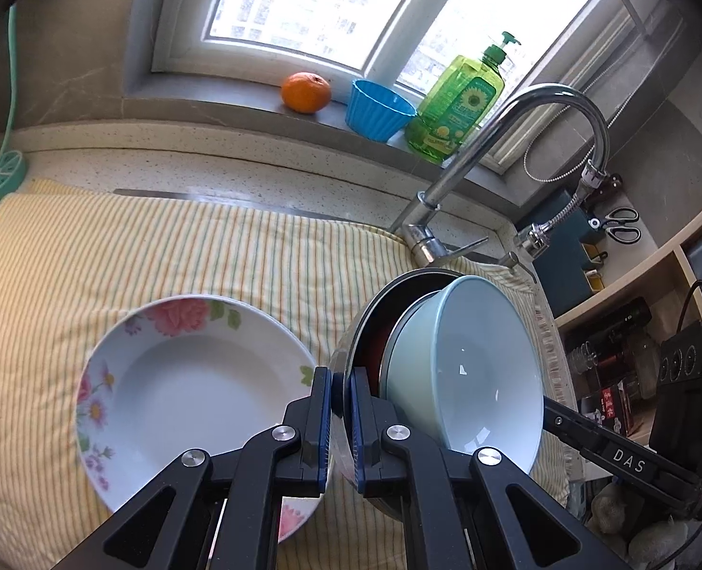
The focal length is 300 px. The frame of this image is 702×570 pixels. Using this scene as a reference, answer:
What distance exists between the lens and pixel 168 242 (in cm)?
25.4

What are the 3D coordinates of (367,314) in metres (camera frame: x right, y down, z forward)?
(0.007, 0.013, 0.130)

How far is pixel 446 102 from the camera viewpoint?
392 mm

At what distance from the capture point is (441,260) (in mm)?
362

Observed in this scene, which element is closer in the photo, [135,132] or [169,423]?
[169,423]

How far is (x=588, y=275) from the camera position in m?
0.46

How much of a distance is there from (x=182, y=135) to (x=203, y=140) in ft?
0.12

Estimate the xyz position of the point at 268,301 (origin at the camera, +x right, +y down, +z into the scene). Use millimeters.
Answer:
(-76, 15, 265)

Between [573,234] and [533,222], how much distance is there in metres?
0.12

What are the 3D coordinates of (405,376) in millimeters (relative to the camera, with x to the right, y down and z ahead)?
(20, 34, 104)

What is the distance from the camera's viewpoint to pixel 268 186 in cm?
40.0

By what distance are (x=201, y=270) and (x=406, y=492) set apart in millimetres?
258

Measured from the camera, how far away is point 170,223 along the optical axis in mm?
266

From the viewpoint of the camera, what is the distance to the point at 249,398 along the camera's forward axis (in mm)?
195

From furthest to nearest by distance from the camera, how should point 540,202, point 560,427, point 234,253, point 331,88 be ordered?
1. point 540,202
2. point 331,88
3. point 234,253
4. point 560,427

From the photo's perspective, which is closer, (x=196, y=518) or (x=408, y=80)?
(x=196, y=518)

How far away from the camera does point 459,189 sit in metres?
0.54

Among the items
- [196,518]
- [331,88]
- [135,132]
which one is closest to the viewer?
[196,518]

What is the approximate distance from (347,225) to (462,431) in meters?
0.29

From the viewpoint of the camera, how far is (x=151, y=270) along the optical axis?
0.23 m

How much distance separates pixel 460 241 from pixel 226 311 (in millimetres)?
467

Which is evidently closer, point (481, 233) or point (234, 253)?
point (234, 253)

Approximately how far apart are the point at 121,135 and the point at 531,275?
0.77 meters
